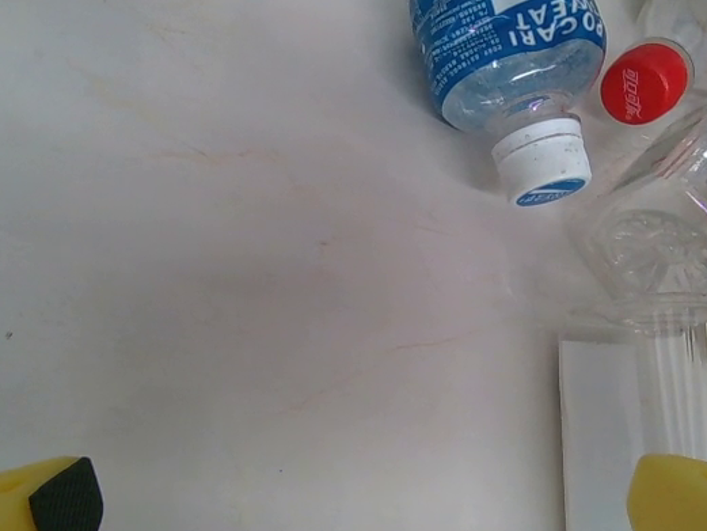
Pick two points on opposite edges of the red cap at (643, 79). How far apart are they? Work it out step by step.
Actual size ≈ 3.1 cm
Opposite edges: (619, 56), (672, 108)
Apparent size = sqrt((672 - 619)^2 + (108 - 56)^2) = 74 px
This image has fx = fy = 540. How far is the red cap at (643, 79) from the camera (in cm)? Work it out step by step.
Distance = focal length * actual size / apparent size = 540 * 3.1 / 74 = 22.6 cm
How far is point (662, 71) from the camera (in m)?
0.211
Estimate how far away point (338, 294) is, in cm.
18.6
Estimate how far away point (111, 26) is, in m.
0.181
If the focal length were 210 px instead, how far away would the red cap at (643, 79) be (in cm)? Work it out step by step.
Distance = focal length * actual size / apparent size = 210 * 3.1 / 74 = 8.8 cm
